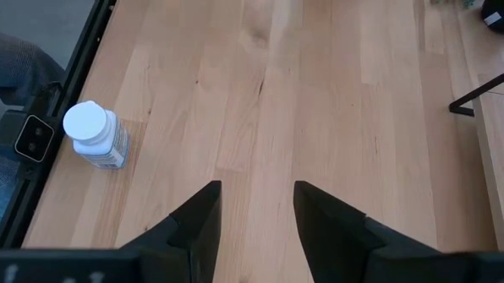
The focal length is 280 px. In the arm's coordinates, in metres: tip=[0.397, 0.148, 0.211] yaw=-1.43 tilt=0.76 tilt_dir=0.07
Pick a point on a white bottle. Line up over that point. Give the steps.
White bottle: at (96, 133)
Where the gripper would land: (228, 243)
Error right in the picture ≈ -0.129 m
Error up in the picture ≈ 0.088 m
Picture right, in the arm's axes = (cos(yaw), sin(yaw)) = (cos(-1.43), sin(-1.43)) = (0.140, -0.990)
Picture up, in the arm's axes = (-sin(yaw), cos(yaw)) = (0.990, 0.140)
Move = error right × picture right + error up × picture up = -0.129 × (0.140, -0.990) + 0.088 × (0.990, 0.140) = (0.069, 0.140) m
Goal = tip + move = (0.397, 0.148) + (0.069, 0.140) = (0.466, 0.288) m
Distance to move = √(0.069² + 0.140²) = 0.156 m
Already lined up (within 0.02 m)? 0.156 ≥ 0.02, so no
